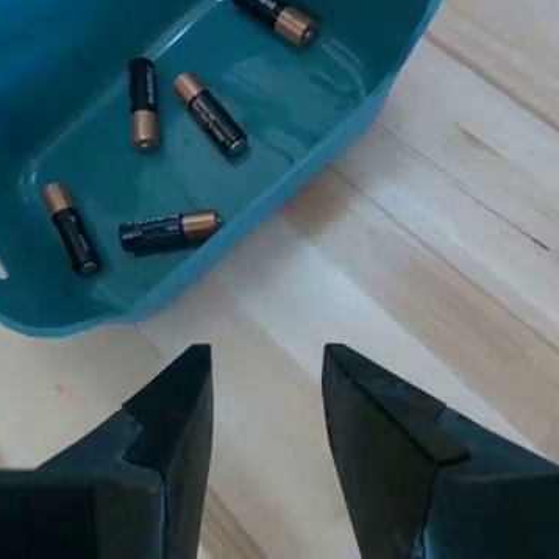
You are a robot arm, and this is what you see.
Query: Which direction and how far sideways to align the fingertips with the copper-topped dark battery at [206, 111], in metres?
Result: Left by 0.015 m
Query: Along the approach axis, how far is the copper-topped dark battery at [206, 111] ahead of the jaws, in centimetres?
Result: 17.0 cm
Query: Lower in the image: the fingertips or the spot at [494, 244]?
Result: The fingertips
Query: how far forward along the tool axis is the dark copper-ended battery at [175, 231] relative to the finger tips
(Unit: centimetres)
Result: 14.0 cm
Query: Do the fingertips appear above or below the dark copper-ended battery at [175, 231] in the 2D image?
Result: Below
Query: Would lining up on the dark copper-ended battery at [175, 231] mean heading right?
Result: No
